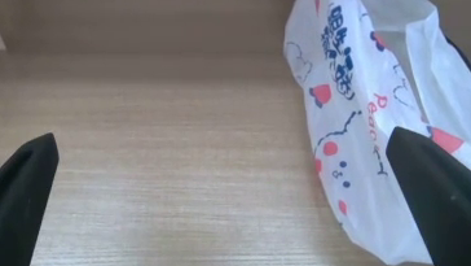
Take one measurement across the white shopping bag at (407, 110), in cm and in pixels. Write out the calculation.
Real size: about 17.5 cm
Edges: (316, 169), (469, 71)
Apparent size = sqrt((469 - 316)^2 + (169 - 71)^2) = 182 px
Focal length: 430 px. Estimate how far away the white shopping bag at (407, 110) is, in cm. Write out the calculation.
Depth = focal length * real size / apparent size = 430 * 17.5 / 182 = 41.3 cm
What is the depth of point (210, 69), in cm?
55.3
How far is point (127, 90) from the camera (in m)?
0.535
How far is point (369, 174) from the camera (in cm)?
37.6
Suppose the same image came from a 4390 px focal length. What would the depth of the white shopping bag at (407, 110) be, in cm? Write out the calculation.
Depth = focal length * real size / apparent size = 4390 * 17.5 / 182 = 422.1 cm
